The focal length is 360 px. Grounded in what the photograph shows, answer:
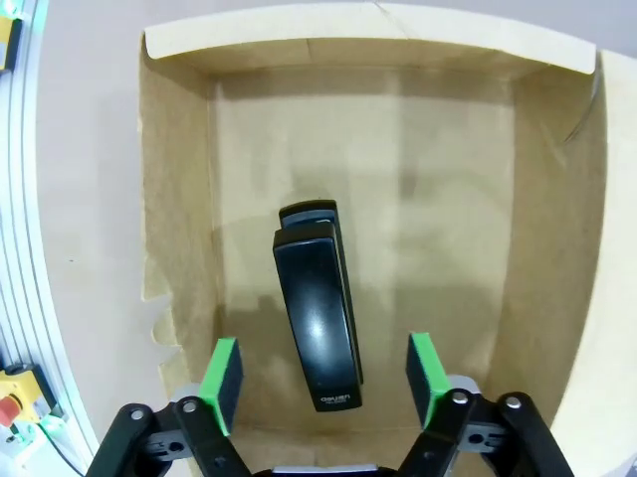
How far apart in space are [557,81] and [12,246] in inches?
22.93

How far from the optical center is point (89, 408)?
0.248 m

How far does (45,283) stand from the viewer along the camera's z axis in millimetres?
370

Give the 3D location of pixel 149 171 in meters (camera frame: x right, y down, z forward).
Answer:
(-0.063, -0.028, 0.122)

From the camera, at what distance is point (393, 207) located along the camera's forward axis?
201 millimetres

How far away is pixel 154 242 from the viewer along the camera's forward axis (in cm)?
12.9

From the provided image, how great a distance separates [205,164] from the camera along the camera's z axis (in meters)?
0.188

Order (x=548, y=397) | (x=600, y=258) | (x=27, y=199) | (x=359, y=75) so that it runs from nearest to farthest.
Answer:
1. (x=600, y=258)
2. (x=548, y=397)
3. (x=359, y=75)
4. (x=27, y=199)

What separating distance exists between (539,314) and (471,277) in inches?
2.04

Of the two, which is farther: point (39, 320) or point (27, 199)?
point (39, 320)

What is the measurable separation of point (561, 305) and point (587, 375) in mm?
38

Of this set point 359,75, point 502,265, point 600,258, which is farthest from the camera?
point 502,265

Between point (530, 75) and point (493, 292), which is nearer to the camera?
point (530, 75)

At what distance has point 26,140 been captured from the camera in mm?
328

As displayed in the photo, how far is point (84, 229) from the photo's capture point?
21.1cm

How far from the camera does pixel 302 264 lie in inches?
5.90

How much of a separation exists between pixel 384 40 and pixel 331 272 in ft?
0.308

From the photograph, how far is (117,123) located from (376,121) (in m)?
0.160

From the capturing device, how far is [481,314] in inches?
8.39

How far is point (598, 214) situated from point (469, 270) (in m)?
0.097

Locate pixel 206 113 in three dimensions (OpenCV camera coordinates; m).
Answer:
(-0.063, -0.075, 0.187)

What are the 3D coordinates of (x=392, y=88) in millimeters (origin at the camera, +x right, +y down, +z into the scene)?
(41, -88, 185)
